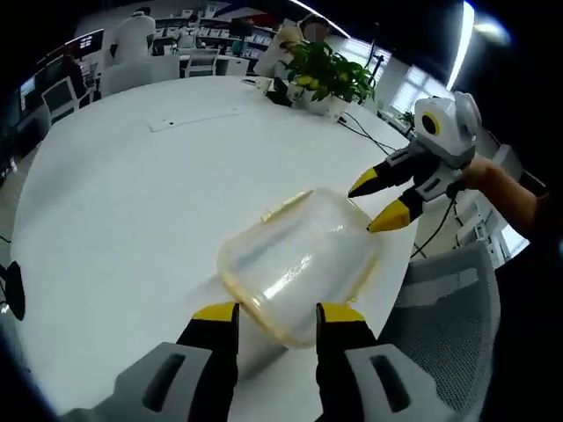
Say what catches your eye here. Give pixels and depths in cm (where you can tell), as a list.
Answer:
- clear plastic container [296,263]
- grey chair [444,309]
- yellow latch [288,201]
- white table [114,194]
- green plant [332,75]: 52.2 cm

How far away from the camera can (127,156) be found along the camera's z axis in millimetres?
258

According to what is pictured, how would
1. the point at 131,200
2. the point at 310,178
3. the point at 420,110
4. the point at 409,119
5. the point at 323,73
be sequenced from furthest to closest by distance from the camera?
1. the point at 409,119
2. the point at 323,73
3. the point at 310,178
4. the point at 131,200
5. the point at 420,110

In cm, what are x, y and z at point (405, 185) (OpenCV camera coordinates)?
(44.1, -10.7, 52.8)

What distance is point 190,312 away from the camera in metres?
0.16

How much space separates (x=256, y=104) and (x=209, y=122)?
0.847 ft

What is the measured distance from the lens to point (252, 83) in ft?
2.59

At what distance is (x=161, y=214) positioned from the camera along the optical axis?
21.4 cm

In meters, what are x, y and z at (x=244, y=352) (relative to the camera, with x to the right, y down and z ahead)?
(-0.034, 0.136, 0.149)

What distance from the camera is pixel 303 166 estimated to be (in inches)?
14.95

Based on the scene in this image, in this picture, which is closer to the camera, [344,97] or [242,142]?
[242,142]

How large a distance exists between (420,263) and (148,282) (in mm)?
434

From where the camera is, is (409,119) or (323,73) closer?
(323,73)

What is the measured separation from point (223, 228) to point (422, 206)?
23.5 centimetres

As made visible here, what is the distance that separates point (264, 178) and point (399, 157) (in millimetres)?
218

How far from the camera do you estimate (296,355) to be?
15.9cm

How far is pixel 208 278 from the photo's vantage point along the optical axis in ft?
0.61

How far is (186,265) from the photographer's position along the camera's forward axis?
186 mm
